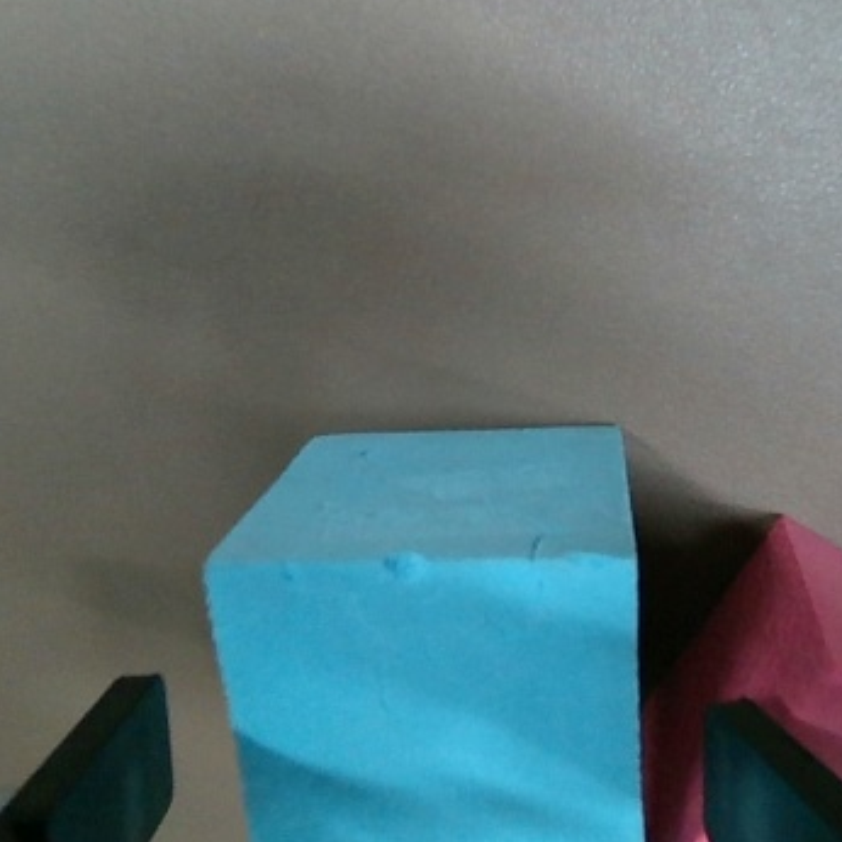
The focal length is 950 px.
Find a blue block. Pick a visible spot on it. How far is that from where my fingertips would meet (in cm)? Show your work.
Where the fingertips would meet: at (447, 684), depth ≈ 16.4 cm
Blue block: at (424, 594), depth ≈ 12.6 cm
Ahead = object depth − fingertip depth = 12.6 − 16.4 = -3.8 cm
Right of the fingertips ≈ 0.0 cm
Down from the fingertips ≈ -2.6 cm
Distance = √(ahead² + right² + down²) = √((-3.8)² + 0.0² + (-2.6)²) = 4.6 cm
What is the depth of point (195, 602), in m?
0.196
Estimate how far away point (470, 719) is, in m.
0.129
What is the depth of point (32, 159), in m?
0.179
